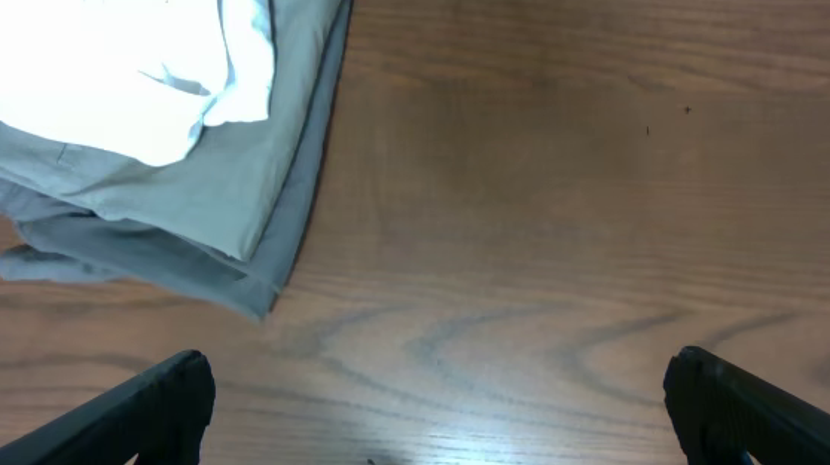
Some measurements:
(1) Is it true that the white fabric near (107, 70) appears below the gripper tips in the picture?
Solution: no
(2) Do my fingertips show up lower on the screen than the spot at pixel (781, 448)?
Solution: no
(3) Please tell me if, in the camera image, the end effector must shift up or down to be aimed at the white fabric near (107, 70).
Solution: up
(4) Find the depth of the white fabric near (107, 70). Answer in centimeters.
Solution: 31.6 cm
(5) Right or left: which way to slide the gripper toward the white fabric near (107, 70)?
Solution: left
